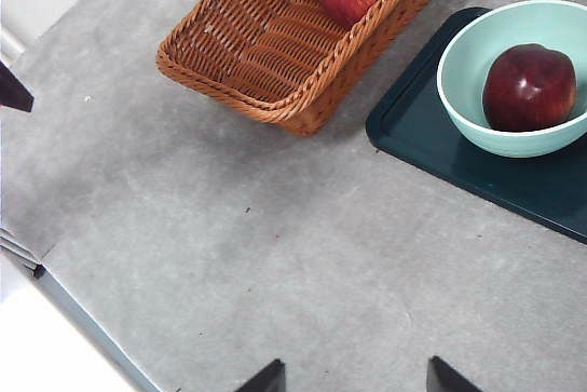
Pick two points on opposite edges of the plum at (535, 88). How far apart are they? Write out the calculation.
Actual span: about 5.8 cm
Edge pixels: (485, 88), (575, 88)
Span in pixels = 575 - 485 = 90 px
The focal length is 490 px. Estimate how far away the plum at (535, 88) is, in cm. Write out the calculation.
Depth = focal length * actual span / span in pixels = 490 * 5.8 / 90 = 31.6 cm
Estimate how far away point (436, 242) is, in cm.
35.5
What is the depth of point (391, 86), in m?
0.431
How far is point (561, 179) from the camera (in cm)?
34.5
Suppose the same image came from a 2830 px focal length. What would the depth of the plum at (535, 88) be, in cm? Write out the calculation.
Depth = focal length * actual span / span in pixels = 2830 * 5.8 / 90 = 182.4 cm
